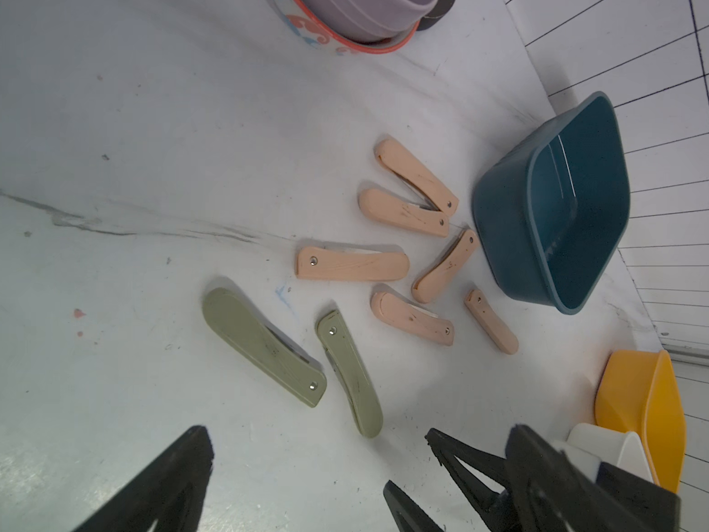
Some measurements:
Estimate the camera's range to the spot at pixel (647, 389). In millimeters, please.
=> In this image, the depth of the spot at pixel (647, 389) is roughly 442 mm.
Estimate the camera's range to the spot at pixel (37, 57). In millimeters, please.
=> In this image, the depth of the spot at pixel (37, 57) is roughly 141 mm.
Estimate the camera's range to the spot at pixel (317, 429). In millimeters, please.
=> In this image, the depth of the spot at pixel (317, 429) is roughly 222 mm.
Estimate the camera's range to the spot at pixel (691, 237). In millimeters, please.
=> In this image, the depth of the spot at pixel (691, 237) is roughly 509 mm.
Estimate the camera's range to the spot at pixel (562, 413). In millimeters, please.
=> In this image, the depth of the spot at pixel (562, 413) is roughly 432 mm.
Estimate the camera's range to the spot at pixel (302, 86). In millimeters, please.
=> In this image, the depth of the spot at pixel (302, 86) is roughly 216 mm.
